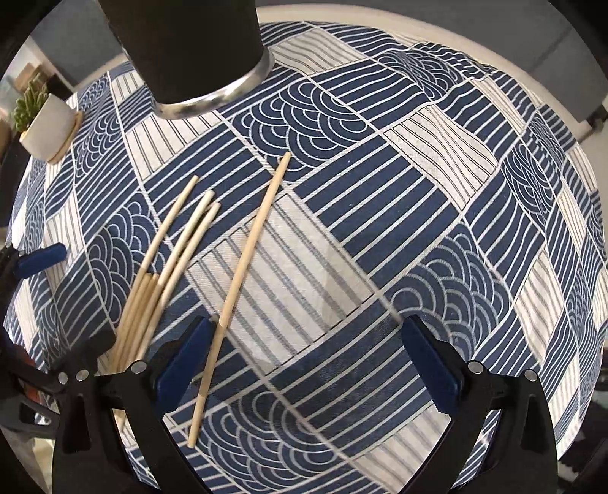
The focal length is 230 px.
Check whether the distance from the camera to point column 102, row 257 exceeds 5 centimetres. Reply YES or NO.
YES
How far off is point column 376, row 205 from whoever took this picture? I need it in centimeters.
12.3
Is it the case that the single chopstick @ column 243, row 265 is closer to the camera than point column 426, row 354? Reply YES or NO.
NO
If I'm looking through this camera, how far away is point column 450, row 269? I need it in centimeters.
11.5
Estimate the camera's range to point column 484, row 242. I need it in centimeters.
11.7
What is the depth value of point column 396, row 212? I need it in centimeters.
12.2
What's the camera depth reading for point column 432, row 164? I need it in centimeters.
12.8
